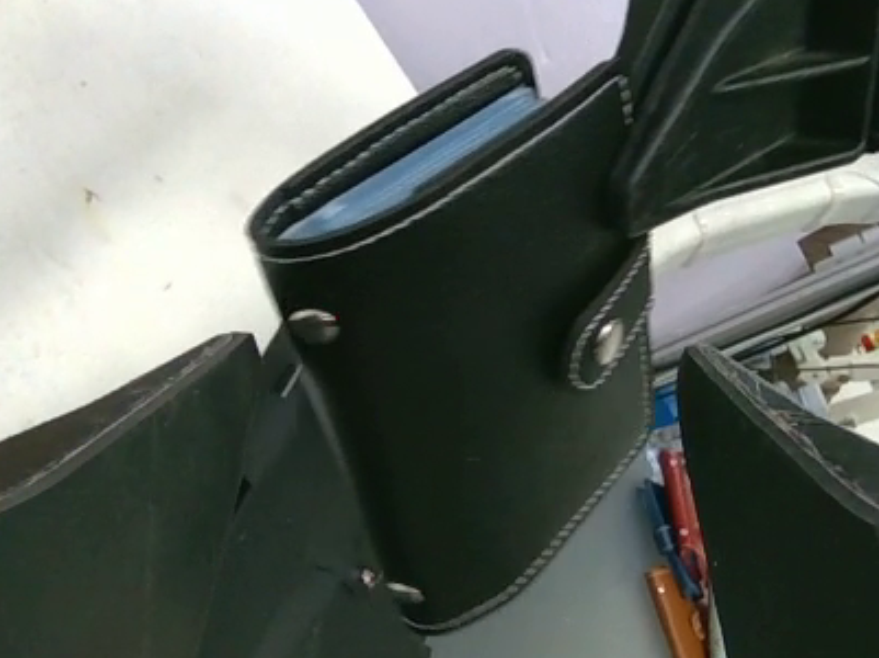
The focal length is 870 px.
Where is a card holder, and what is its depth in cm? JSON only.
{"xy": [461, 288], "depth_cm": 15.3}
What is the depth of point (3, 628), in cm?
7.5
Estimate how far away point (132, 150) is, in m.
0.40
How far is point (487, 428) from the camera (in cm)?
17.0
